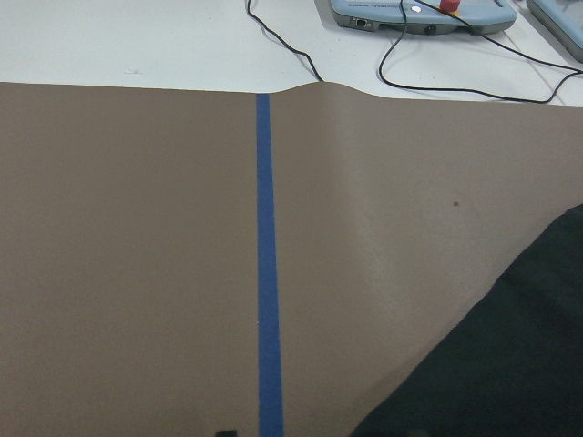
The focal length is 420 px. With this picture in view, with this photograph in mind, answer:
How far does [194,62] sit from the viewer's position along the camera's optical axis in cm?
55.4

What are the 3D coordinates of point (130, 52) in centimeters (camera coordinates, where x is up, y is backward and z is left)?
(22.1, -55.5, 21.2)

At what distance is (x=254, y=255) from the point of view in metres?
0.23

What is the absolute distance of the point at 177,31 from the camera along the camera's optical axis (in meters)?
0.60

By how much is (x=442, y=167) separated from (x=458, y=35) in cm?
48.5

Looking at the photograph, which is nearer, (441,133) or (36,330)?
(36,330)

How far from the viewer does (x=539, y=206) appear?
0.28 metres

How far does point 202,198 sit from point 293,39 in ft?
1.47

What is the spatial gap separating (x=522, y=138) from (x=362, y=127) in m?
0.12

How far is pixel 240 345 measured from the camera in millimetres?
197

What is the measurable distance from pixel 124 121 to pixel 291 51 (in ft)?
1.20

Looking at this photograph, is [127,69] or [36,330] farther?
[127,69]

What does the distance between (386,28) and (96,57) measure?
16.82 inches

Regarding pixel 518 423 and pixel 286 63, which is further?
pixel 286 63

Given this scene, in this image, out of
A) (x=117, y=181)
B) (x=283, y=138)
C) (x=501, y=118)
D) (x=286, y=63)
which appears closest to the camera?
(x=117, y=181)

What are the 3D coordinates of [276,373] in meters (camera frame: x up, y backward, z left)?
(-0.068, -0.190, 0.007)

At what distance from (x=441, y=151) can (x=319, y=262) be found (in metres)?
0.14

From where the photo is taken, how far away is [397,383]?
0.19 meters

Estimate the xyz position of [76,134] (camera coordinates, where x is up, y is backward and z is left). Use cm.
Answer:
(5.8, -28.5, 14.5)

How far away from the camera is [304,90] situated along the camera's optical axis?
1.089ft

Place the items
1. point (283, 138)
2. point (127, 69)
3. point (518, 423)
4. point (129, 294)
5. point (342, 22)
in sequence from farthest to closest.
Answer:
1. point (342, 22)
2. point (127, 69)
3. point (283, 138)
4. point (129, 294)
5. point (518, 423)

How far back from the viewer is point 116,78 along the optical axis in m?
0.51

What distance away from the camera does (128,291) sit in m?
0.21
